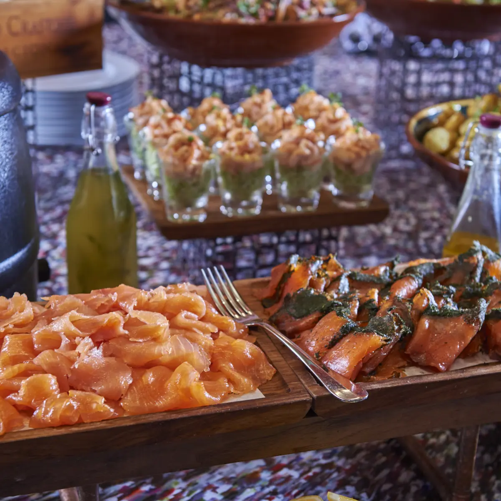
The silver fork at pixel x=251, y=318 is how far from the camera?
106.8 centimetres
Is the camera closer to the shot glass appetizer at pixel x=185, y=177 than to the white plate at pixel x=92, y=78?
yes
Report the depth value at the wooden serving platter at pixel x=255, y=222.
141.9 centimetres
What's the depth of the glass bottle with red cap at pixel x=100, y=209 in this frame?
130.7 centimetres
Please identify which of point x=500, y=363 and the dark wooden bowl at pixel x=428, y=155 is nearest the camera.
point x=500, y=363
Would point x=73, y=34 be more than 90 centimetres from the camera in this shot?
yes
